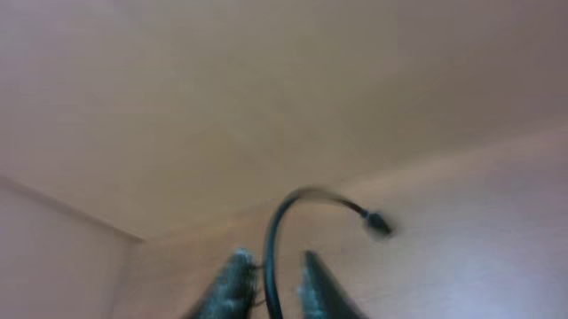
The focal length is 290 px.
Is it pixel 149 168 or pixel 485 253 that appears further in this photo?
pixel 149 168

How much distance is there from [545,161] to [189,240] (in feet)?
3.131

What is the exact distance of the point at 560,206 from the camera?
486 mm

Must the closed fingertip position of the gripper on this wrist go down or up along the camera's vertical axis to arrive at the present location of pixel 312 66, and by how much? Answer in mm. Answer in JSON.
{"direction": "up", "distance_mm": 190}

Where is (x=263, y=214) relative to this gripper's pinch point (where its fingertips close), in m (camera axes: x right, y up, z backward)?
(-0.054, -0.133, -0.757)

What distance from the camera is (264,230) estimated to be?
81.4 cm

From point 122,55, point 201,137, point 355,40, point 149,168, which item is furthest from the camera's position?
point 149,168

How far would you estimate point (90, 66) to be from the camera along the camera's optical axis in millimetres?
498

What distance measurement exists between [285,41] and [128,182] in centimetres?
59.6

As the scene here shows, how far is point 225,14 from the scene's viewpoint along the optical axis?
0.420 m

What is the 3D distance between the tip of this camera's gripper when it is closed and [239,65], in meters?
0.442

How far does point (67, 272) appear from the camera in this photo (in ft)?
2.980

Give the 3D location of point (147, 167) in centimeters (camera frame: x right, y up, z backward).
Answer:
(-34.0, -2.5, -72.9)

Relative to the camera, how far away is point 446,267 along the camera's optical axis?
0.527m

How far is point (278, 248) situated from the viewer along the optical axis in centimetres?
75.7

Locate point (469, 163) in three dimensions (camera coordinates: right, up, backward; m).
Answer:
(0.399, -0.011, -0.605)

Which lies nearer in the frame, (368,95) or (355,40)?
(355,40)

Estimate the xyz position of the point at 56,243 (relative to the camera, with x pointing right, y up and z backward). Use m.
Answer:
(-0.714, -0.270, -0.904)

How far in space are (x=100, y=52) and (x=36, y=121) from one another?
0.278 metres

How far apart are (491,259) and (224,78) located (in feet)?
1.849

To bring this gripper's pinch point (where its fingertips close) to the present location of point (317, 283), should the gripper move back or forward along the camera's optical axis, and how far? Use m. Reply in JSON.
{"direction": "back", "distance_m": 0.025}

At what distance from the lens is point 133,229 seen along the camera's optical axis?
1.027m

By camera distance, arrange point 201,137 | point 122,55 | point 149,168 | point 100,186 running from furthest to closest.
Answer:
point 100,186 > point 149,168 > point 201,137 > point 122,55

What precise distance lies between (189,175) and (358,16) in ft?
1.788

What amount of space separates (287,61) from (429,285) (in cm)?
47.8

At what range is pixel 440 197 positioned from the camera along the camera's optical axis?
1.970 ft
